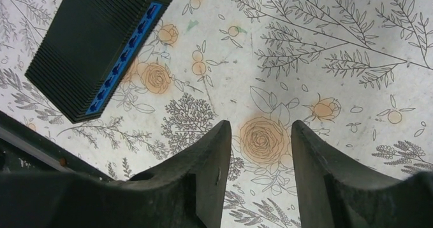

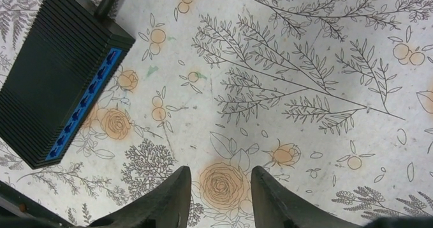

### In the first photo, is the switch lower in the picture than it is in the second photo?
no

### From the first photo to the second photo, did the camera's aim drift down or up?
up

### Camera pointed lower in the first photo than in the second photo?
yes

